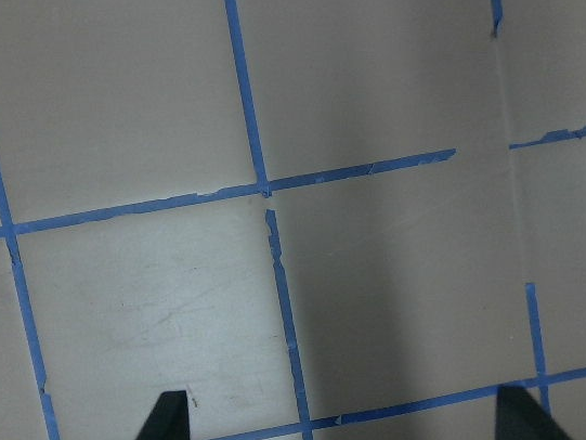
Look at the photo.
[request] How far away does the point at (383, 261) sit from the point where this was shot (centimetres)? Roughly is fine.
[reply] approx. 49 centimetres
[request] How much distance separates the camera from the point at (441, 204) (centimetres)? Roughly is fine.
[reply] approx. 48 centimetres
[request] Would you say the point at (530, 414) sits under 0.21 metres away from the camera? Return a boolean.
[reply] true
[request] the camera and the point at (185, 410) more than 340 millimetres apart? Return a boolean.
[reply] false
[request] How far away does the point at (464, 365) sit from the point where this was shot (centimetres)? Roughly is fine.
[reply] approx. 50 centimetres
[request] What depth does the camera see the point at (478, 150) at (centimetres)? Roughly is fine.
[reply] approx. 48 centimetres
